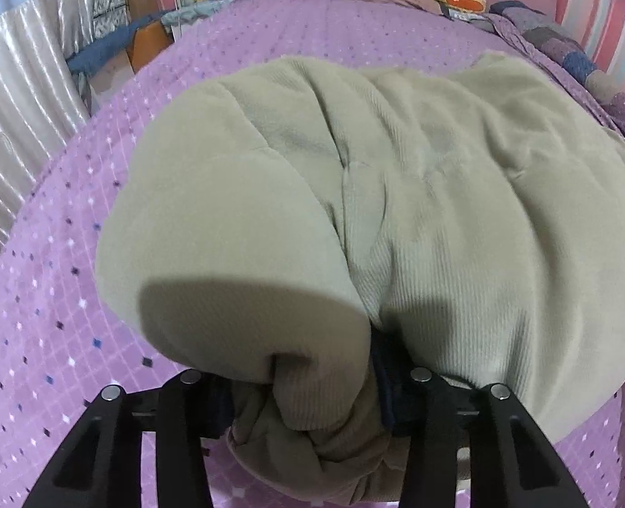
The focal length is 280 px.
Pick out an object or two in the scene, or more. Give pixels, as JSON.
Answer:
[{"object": "beige garment", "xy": [461, 202]}, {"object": "purple bed cover", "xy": [58, 255]}]

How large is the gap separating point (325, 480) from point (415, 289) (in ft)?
0.258

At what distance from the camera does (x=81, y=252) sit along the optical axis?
214mm

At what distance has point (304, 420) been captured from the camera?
78 mm

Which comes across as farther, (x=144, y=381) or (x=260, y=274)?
(x=144, y=381)

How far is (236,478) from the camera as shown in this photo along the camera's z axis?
0.448 ft

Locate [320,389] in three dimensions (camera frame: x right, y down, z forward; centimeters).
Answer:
(0.3, 4.0, 7.6)

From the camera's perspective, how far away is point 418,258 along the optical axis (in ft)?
0.327

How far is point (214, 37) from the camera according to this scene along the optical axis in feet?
1.864

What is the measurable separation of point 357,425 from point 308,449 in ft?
0.065

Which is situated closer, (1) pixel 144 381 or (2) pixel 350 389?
(2) pixel 350 389

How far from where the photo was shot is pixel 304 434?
0.272 ft

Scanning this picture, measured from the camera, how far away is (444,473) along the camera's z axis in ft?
0.135

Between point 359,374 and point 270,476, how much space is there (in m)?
0.052

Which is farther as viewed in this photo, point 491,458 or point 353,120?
point 353,120

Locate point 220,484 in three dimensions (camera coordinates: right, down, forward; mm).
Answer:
(-62, 158, 133)

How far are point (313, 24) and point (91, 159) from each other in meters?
0.731

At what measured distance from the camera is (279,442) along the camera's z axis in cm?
8.0
